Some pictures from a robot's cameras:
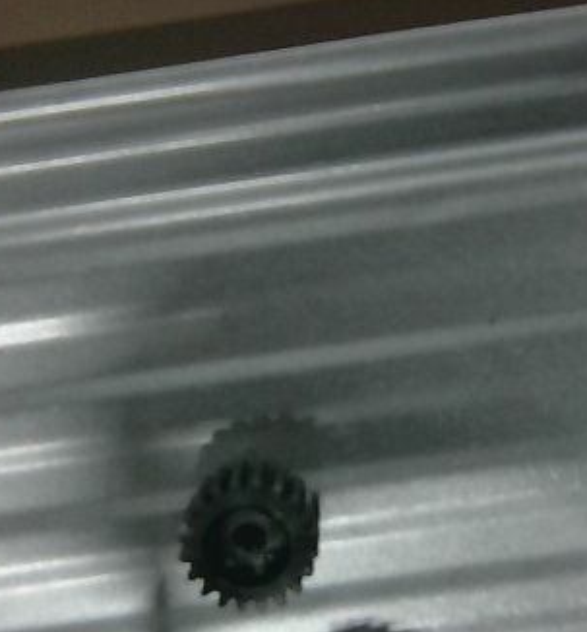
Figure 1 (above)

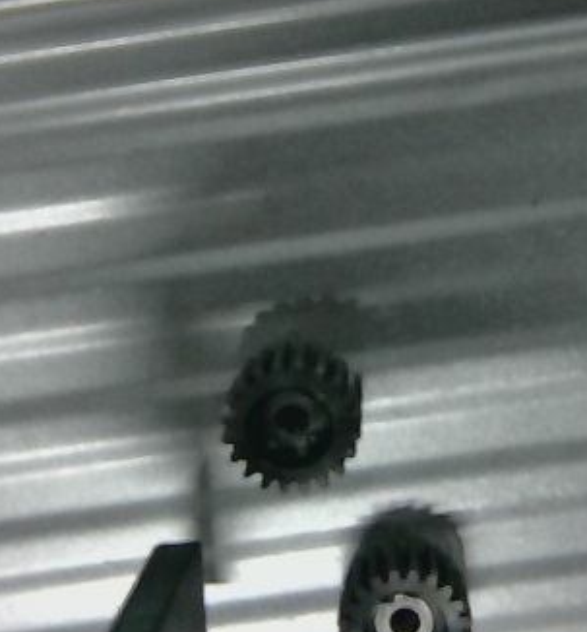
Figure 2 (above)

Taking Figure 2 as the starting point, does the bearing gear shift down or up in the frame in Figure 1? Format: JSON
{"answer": "down"}
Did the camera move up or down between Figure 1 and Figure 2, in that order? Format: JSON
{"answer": "down"}
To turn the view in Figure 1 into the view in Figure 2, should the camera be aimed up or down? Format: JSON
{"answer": "down"}
